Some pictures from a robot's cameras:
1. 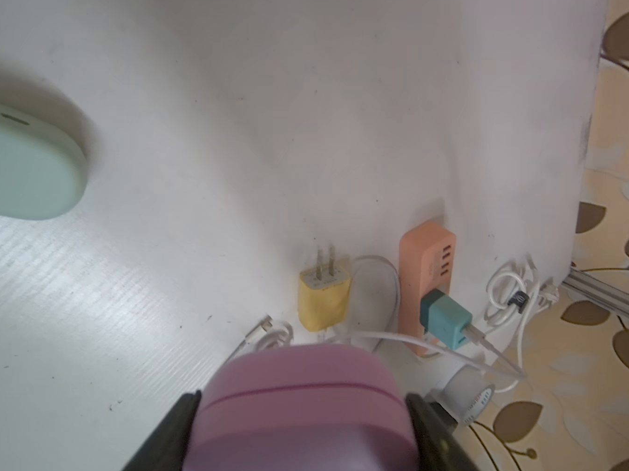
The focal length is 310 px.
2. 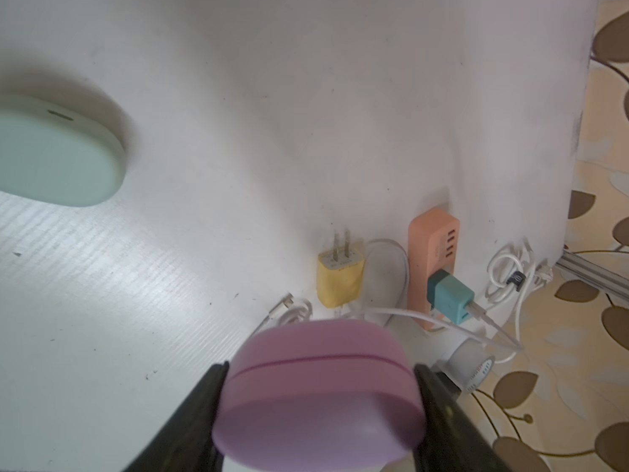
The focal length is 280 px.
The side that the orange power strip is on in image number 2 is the right.
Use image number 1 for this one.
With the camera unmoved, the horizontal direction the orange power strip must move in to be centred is left.
